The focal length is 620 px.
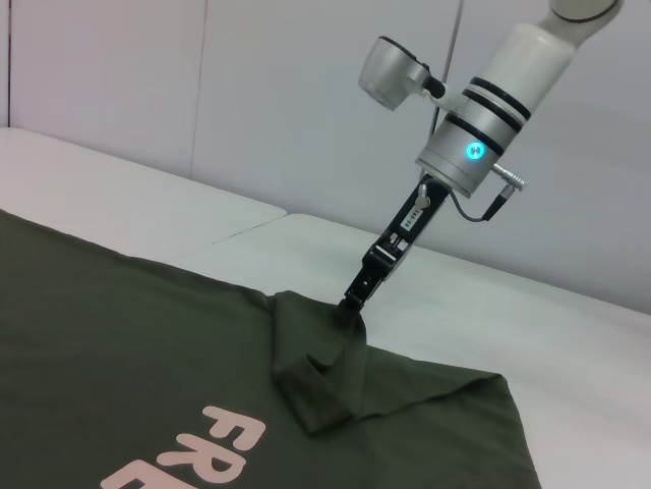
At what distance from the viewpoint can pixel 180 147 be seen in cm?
96.8

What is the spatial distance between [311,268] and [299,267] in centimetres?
1.4

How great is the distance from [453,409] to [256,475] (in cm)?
16.9

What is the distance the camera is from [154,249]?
0.679 meters

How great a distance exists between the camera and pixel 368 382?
482mm

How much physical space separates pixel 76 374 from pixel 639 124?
2.122 feet

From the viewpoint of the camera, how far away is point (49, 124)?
1.050 m

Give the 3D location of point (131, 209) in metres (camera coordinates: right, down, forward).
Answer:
(-0.236, -0.049, 0.788)

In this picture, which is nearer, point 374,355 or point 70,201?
point 374,355

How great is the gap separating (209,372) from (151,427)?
0.076 meters

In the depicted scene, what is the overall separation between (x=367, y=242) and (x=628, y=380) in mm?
358

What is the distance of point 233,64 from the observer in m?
0.897

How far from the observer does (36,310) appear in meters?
0.508

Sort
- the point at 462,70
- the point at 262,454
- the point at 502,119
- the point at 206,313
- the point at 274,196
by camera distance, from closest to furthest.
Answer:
the point at 262,454, the point at 502,119, the point at 206,313, the point at 462,70, the point at 274,196

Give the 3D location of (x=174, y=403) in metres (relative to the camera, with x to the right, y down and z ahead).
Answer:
(-0.097, 0.105, 0.420)

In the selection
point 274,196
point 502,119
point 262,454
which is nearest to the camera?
point 262,454

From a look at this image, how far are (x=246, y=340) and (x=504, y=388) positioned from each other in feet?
0.697

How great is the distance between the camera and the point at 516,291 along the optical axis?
0.747 m

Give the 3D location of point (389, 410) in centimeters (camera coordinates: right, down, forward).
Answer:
(5.1, 11.8, 45.3)

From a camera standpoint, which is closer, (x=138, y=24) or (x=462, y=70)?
(x=462, y=70)

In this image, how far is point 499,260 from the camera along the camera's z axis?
81.5cm

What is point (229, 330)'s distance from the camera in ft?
1.727
